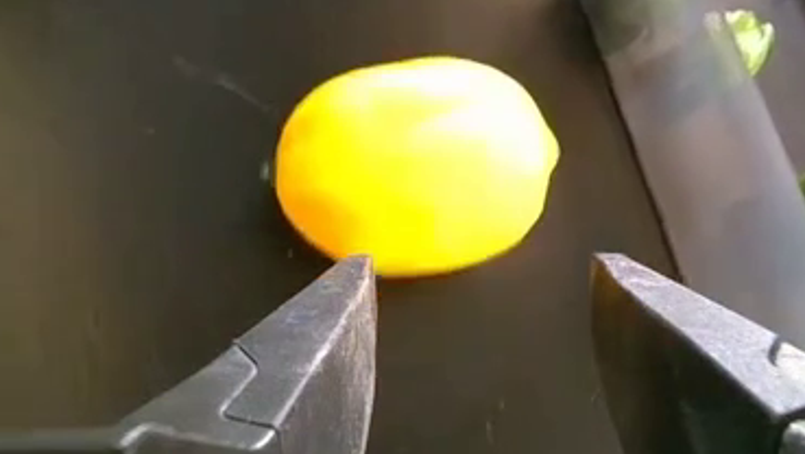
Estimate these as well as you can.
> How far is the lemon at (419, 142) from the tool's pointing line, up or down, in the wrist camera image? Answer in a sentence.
In end-effector coordinates, the vertical delta from the gripper's pointing axis to the lemon at (419, 142) is 0.2 inches up.
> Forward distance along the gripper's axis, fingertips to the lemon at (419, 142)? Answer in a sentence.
Counting only the direction the gripper points, the lemon at (419, 142) is ahead of the jaw tips by 2.1 inches.
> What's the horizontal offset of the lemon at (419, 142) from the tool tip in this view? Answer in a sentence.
Laterally, the lemon at (419, 142) lies away from the gripper tips by 0.5 inches to the left.
